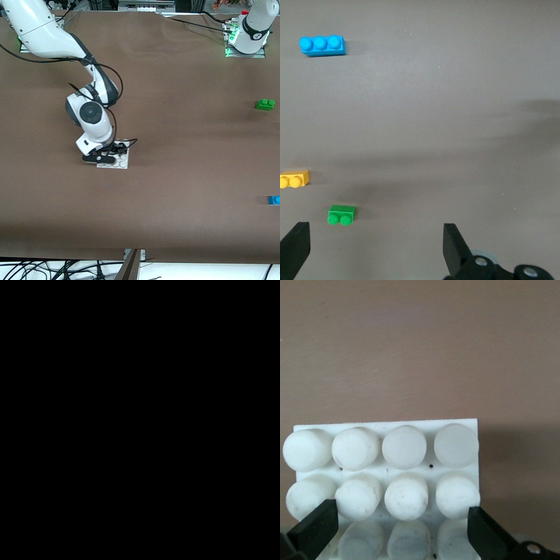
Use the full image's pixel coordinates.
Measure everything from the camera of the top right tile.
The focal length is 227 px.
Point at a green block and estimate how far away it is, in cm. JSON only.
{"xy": [342, 215], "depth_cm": 57.0}
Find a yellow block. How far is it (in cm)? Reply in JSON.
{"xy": [293, 180], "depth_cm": 54.6}
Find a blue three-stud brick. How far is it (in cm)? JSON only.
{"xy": [323, 44], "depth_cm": 50.0}
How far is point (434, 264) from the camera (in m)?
0.643
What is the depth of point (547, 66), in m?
0.559
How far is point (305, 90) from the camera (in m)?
0.560
